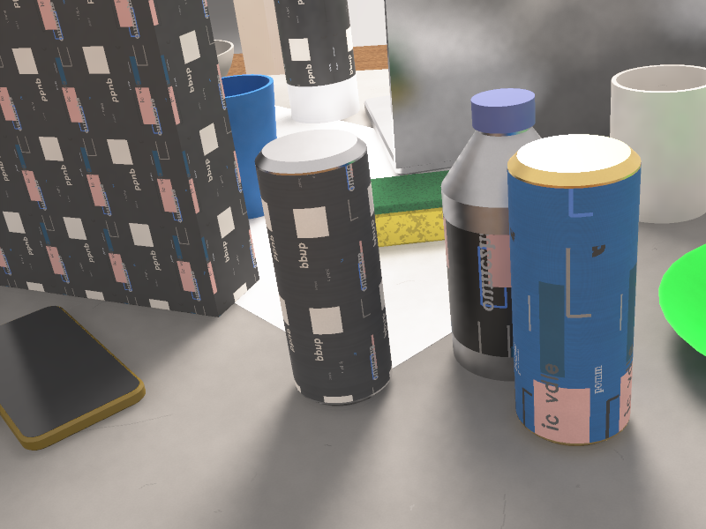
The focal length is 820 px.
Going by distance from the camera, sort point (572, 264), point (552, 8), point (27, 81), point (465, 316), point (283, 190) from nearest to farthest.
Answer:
1. point (572, 264)
2. point (283, 190)
3. point (465, 316)
4. point (27, 81)
5. point (552, 8)

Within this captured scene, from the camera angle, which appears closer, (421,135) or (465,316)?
(465,316)

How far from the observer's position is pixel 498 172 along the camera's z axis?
383mm

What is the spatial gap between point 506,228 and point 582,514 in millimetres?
131

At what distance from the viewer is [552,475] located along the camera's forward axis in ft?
1.178

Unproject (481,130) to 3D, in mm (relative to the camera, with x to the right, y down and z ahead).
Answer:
(61, -64, 387)

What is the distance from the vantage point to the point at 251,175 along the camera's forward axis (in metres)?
0.640

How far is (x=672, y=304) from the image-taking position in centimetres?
43.2

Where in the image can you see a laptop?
(520, 55)

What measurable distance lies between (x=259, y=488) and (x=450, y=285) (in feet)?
0.464

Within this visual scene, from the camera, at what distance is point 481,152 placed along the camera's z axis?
38.8 cm

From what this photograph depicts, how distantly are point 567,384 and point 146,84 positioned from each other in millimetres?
278

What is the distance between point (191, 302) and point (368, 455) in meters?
0.188

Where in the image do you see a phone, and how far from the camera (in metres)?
[58, 378], 0.463 metres

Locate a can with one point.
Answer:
[574, 285]

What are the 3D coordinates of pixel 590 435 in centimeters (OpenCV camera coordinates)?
(10.7, 7.7, 36.6)

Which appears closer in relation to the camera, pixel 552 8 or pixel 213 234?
pixel 213 234

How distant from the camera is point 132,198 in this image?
0.503 meters

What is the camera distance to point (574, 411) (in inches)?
14.19

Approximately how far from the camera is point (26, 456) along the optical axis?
1.364 ft
